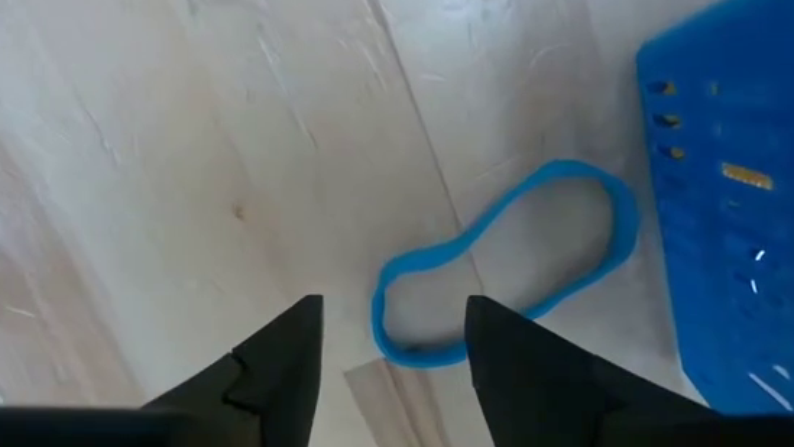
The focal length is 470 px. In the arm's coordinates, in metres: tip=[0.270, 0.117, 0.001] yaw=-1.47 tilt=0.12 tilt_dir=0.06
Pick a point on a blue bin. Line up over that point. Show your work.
Blue bin: pixel (723, 67)
Going straight down, the gripper lands at: (391, 290)
Offset right in the image ≈ 0.049 m
Offset up in the image ≈ 0.052 m
Image right, in the arm's axes = (cos(yaw), sin(yaw)) = (cos(-1.47), sin(-1.47)) = (0.101, -0.995)
Image up, in the arm's axes = (-sin(yaw), cos(yaw)) = (0.995, 0.101)
Move = offset right × image right + offset up × image up = 0.049 × (0.101, -0.995) + 0.052 × (0.995, 0.101) = (0.057, -0.044) m
Target = tip + move = (0.270, 0.117) + (0.057, -0.044) = (0.327, 0.073) m
Length of the move = √(0.057² + (-0.044)²) = 0.072 m
Lined up before moving (within 0.02 m)? 0.072 ≥ 0.02, so no
